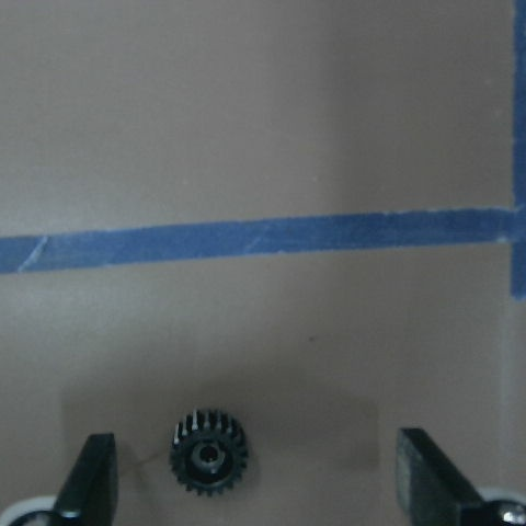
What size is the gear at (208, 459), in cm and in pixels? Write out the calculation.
Physical size: about 2.4 cm
Opposite edges: (208, 410), (208, 495)
Size in the image = 495 - 410 = 85 px
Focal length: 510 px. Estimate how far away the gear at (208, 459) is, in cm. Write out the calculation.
Distance = focal length * physical size / size in the image = 510 * 2.4 / 85 = 14.4 cm
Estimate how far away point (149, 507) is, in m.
0.152
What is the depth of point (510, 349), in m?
0.149
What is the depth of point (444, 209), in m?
0.143
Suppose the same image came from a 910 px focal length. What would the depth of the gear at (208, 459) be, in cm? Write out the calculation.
Distance = focal length * physical size / size in the image = 910 * 2.4 / 85 = 25.7 cm
